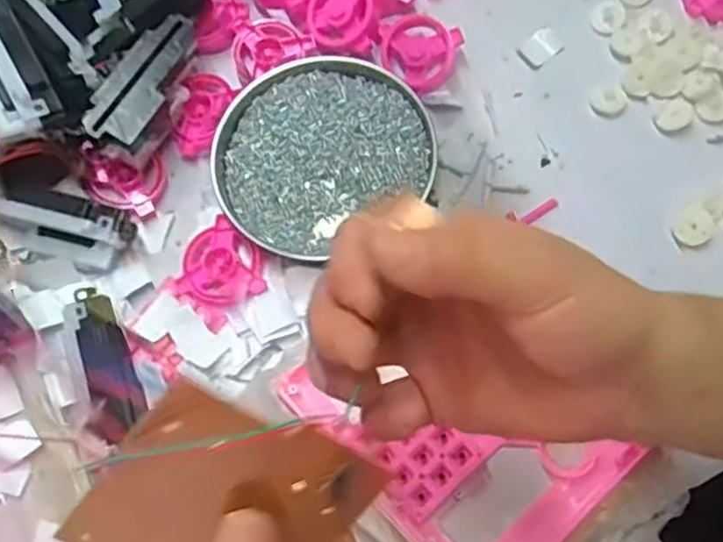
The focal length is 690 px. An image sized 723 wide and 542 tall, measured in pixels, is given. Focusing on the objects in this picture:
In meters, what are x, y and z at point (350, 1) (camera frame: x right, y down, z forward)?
(-0.006, -0.179, 0.471)

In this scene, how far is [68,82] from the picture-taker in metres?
0.426

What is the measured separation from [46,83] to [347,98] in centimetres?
17.4

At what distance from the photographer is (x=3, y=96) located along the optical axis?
404mm

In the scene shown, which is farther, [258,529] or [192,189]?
[192,189]

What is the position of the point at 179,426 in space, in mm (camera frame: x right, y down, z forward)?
(-52, 45, 199)

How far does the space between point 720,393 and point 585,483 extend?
12.7 cm

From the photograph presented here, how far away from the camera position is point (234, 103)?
1.501 feet

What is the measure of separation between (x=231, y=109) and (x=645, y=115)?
10.65 inches

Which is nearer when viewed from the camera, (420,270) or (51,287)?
(420,270)

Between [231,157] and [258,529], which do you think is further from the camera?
[231,157]

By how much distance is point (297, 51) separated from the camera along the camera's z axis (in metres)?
0.477

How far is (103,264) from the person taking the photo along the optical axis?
0.438 metres

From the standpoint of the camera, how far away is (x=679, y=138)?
0.442 metres

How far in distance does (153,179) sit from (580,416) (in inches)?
12.87

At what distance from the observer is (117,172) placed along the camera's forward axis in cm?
45.6

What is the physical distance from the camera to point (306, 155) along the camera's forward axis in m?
0.454

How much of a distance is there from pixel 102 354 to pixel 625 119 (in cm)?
35.8

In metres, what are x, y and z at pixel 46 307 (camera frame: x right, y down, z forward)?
(-0.193, 0.023, 0.440)

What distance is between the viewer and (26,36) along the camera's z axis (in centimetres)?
41.1

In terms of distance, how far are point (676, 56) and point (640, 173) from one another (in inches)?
3.47

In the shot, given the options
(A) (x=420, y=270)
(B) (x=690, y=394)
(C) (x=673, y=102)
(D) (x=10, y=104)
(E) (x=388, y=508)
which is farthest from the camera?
(C) (x=673, y=102)

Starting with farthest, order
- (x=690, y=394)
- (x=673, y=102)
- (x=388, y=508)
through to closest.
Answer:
(x=673, y=102) → (x=388, y=508) → (x=690, y=394)
